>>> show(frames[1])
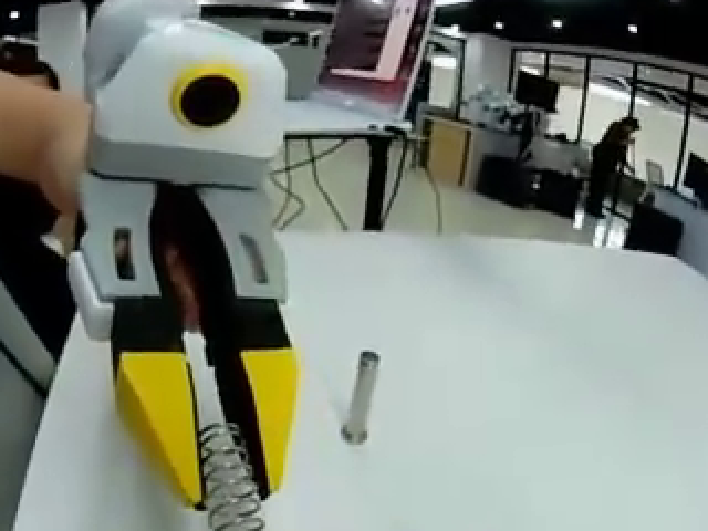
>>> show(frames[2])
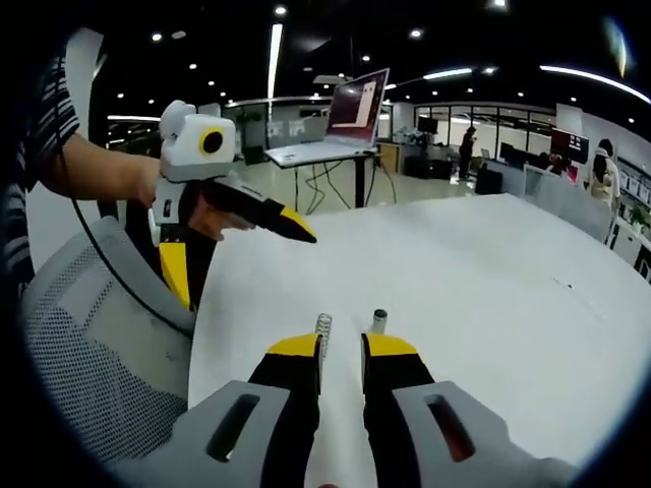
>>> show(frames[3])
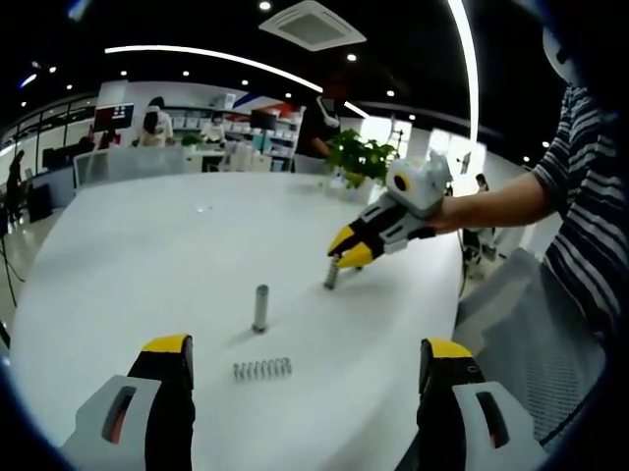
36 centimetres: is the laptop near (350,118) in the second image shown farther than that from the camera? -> yes
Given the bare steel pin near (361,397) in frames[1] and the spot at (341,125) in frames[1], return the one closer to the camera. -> the bare steel pin near (361,397) in frames[1]
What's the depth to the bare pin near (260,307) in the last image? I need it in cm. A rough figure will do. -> approximately 19 centimetres
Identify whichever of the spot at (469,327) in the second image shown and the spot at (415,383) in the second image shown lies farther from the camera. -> the spot at (469,327) in the second image shown
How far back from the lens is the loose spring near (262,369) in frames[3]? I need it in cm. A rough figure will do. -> approximately 16 centimetres
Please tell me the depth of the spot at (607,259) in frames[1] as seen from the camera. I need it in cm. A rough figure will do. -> approximately 79 centimetres
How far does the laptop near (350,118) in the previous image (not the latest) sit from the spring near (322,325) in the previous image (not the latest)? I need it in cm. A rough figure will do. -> approximately 63 centimetres
